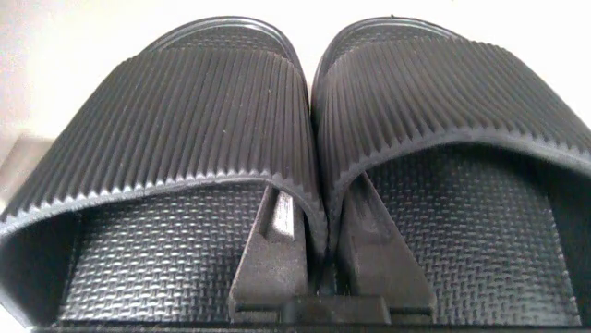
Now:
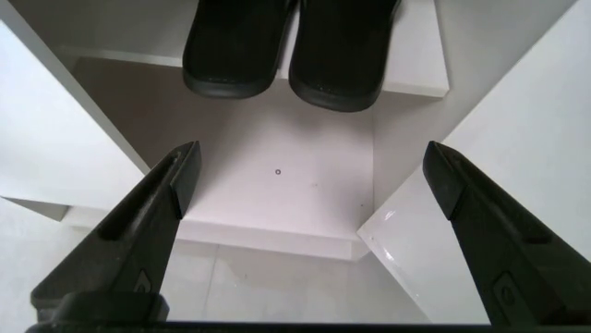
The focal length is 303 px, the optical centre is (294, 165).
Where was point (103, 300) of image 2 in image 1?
on the gripper
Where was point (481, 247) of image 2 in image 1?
on the gripper
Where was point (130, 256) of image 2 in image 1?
on the gripper
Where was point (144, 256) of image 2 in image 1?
on the gripper
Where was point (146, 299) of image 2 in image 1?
on the gripper
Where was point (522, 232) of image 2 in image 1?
on the gripper
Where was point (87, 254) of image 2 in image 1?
on the gripper
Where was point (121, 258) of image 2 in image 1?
on the gripper
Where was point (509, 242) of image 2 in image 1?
on the gripper
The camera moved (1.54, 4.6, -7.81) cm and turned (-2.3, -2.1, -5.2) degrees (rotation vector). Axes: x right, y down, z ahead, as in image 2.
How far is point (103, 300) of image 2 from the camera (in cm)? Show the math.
Same point in image 1: it moves with the camera, so can't triangulate
Depth ~ 6.0 cm
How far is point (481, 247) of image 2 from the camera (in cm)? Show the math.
Same point in image 1: it moves with the camera, so can't triangulate
Depth ~ 9.0 cm
